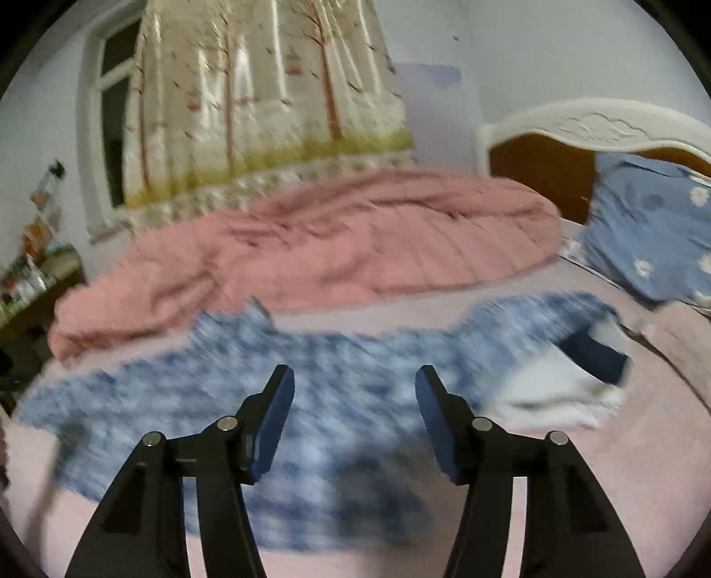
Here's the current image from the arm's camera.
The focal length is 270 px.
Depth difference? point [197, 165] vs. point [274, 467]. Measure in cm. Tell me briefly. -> 70.7 cm.
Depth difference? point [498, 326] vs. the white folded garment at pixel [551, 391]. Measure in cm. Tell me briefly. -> 9.7 cm.
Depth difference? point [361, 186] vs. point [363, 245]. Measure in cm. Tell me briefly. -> 15.5 cm.
